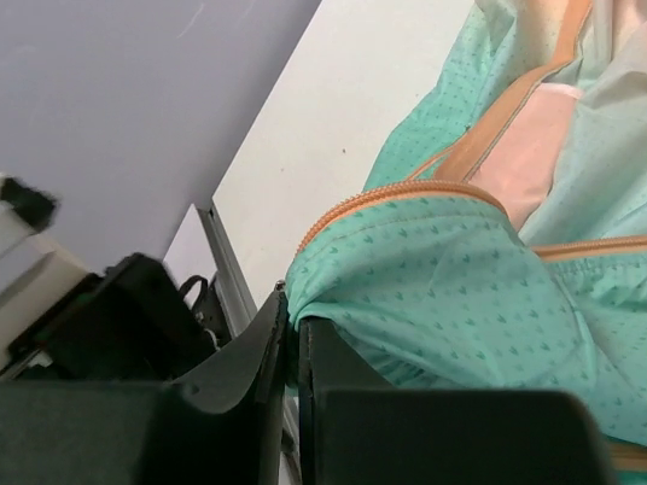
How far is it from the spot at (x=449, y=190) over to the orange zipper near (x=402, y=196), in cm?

1.8 centimetres

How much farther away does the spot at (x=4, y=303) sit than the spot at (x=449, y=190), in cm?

3.6 centimetres

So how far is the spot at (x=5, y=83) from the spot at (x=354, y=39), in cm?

46.2 centimetres

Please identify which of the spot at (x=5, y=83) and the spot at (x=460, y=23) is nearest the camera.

The spot at (x=460, y=23)

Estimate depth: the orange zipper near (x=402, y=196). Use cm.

14.5 centimetres

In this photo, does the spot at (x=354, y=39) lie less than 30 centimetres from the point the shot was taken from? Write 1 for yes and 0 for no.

0

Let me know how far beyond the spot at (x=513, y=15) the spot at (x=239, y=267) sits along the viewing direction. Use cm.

26.8 centimetres

